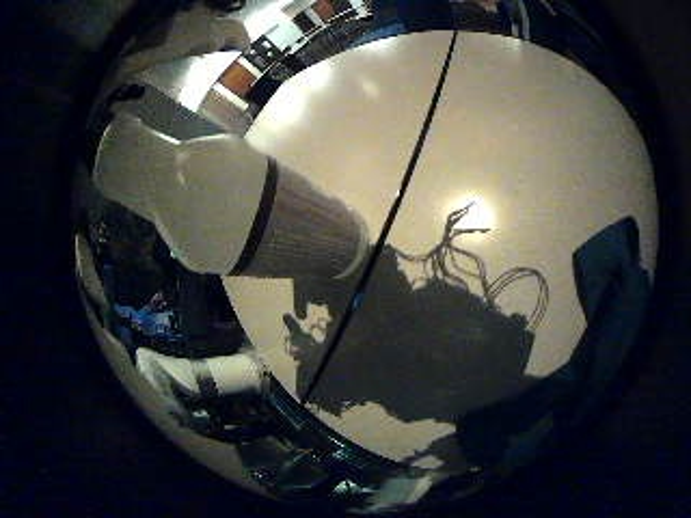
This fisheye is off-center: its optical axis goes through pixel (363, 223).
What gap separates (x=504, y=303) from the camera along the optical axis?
95 millimetres

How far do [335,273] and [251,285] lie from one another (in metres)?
0.21

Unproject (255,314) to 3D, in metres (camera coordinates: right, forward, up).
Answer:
(-0.184, 0.212, -0.162)

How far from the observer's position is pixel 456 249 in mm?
128

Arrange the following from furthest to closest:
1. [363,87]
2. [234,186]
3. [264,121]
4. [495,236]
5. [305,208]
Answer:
[264,121] → [363,87] → [495,236] → [305,208] → [234,186]

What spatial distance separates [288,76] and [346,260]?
2525 millimetres

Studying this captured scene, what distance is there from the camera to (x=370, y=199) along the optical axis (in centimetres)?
17.4

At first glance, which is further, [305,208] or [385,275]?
[385,275]

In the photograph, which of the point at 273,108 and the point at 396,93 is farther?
the point at 273,108

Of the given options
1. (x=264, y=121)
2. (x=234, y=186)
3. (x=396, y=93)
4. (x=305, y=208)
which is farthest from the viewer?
(x=264, y=121)

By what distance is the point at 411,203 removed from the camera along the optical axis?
0.16 m

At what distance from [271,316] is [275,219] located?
0.22 meters

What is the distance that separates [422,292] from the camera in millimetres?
129

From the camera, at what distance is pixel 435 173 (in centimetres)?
15.6

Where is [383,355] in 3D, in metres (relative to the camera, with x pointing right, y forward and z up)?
(0.016, 0.123, -0.129)

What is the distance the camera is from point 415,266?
0.455 feet

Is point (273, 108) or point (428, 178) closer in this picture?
point (428, 178)

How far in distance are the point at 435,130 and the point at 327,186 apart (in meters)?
0.15

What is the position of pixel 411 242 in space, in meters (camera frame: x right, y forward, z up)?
(0.042, 0.147, -0.024)

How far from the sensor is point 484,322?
0.10 metres

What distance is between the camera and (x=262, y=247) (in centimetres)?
6.6

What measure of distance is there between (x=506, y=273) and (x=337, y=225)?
0.465 feet

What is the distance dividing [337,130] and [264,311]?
0.31m
